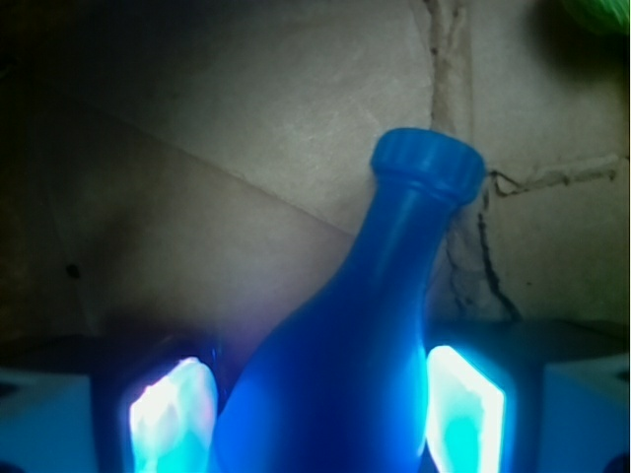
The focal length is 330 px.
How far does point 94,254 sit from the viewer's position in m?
0.071

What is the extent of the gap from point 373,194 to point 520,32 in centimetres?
3.8

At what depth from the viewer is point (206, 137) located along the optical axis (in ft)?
0.208

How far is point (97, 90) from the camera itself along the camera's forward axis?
2.64 inches

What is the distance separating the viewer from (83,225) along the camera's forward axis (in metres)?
0.071

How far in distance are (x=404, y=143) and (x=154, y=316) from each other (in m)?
0.062

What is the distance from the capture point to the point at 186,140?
0.064 m

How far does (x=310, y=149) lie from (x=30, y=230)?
67 millimetres

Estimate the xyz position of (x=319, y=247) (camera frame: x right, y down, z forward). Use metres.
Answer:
(0.004, 0.001, 0.062)

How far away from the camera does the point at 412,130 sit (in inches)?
2.22

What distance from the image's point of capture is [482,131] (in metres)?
0.054

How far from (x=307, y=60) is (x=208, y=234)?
1.49 inches

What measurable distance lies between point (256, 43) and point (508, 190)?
5.2cm

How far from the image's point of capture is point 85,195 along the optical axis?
7.0 cm

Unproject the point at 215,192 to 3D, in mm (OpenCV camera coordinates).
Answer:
(-17, -10, 65)

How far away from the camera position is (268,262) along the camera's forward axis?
2.53 inches

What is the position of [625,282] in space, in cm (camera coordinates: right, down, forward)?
(5.9, 0.7, 5.2)
